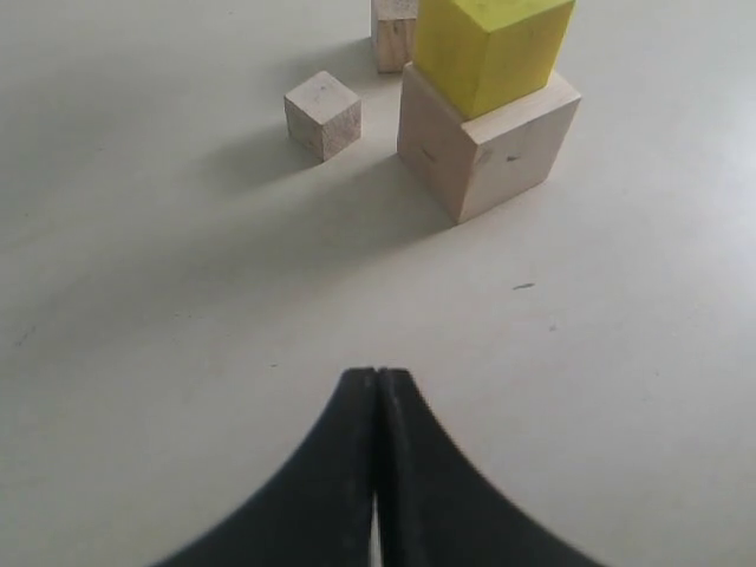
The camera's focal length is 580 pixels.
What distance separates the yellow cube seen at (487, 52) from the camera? about 305 mm
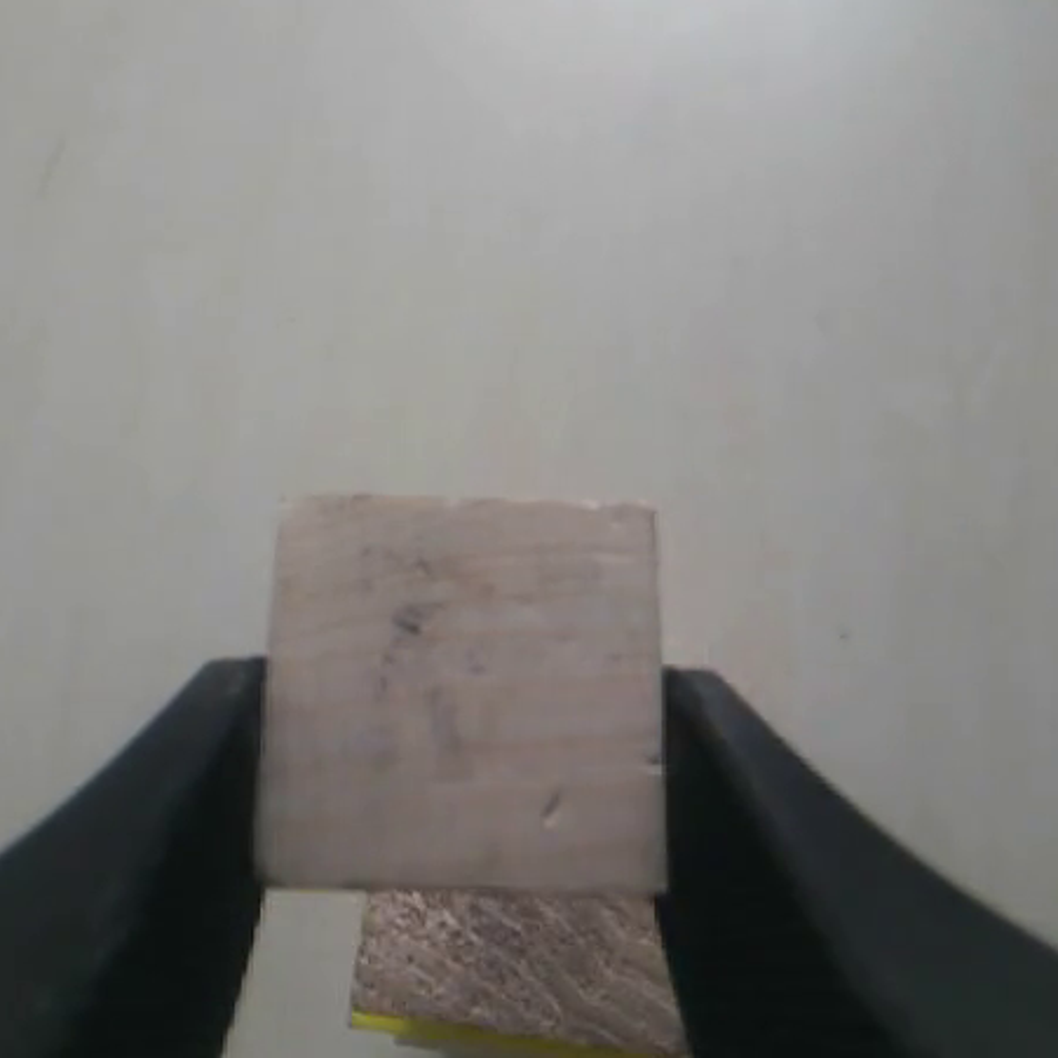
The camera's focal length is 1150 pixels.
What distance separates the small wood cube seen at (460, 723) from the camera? about 101 mm
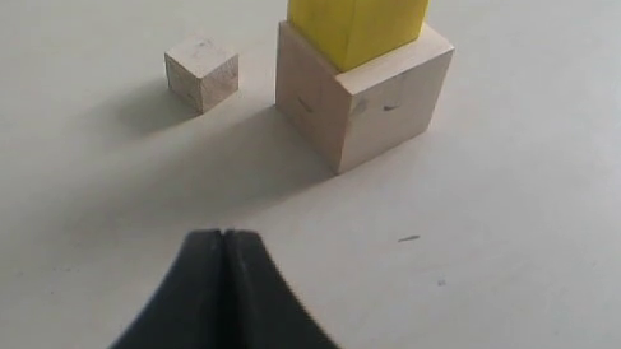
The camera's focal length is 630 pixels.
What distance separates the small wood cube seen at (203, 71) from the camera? about 445 mm
